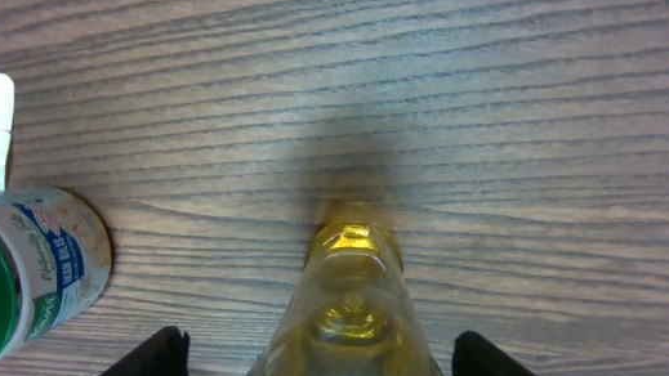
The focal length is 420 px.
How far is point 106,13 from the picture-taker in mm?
198

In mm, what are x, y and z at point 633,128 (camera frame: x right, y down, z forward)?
(135, -27, 188)

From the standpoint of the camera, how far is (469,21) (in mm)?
189

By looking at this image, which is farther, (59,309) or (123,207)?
(123,207)

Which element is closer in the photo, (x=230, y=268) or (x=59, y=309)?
(x=59, y=309)

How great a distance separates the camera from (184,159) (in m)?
0.202

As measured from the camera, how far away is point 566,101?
0.189 meters

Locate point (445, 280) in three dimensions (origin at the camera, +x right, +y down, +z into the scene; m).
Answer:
(0.053, 0.044, 0.199)

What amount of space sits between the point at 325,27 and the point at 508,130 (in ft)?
0.315

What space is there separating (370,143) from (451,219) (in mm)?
52

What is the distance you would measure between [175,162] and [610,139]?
202 mm

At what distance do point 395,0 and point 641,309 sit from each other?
0.184 m

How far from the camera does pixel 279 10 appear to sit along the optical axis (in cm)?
19.3

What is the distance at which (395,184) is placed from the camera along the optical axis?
0.646 feet

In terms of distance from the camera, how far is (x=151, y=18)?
0.647ft

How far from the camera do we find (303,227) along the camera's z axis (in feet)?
0.661

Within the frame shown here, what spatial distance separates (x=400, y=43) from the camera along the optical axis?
0.628ft

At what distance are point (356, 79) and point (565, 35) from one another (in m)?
0.094

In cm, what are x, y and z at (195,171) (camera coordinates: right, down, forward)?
(-6.7, -0.8, 20.2)

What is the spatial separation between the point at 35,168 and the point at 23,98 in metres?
0.034
